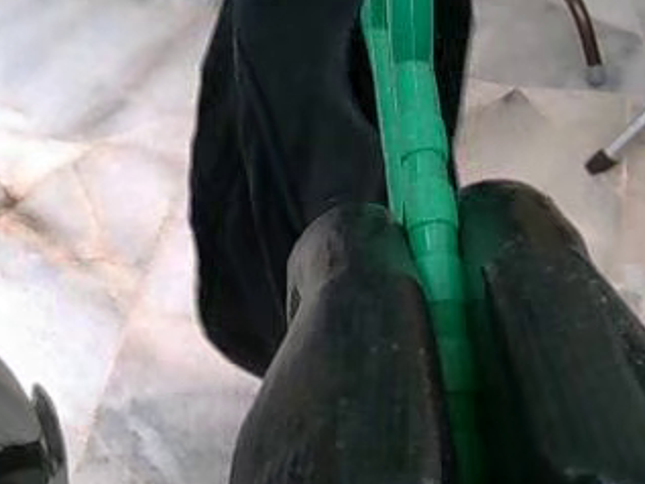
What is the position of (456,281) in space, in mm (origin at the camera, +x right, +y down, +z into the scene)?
(13, 4, 81)

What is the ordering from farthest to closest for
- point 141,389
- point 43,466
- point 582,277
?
1. point 141,389
2. point 43,466
3. point 582,277

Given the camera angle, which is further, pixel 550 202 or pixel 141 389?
pixel 141 389

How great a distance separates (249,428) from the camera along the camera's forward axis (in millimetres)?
68

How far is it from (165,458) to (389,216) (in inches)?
33.05

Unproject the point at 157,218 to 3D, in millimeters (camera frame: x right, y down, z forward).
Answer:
(-212, -29, 1065)

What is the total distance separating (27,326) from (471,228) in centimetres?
97.1

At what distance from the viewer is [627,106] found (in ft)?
3.794

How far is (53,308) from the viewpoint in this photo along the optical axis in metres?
0.992

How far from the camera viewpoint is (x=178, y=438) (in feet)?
2.914

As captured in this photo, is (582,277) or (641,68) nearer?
(582,277)

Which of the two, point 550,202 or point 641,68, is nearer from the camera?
point 550,202

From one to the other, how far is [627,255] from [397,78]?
980mm

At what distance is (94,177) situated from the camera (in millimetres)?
1110

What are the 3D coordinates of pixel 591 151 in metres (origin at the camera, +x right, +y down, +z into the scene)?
(0.367, -0.123, 1.107)

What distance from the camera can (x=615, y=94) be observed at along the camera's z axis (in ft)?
3.838

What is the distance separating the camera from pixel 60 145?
3.758ft

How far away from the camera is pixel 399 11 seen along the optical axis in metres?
0.101

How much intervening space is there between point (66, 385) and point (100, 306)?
0.108m

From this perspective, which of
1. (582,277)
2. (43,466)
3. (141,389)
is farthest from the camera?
(141,389)

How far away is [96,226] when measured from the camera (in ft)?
3.486

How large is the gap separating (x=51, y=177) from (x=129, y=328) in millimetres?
270

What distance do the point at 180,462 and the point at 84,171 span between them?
0.445 metres
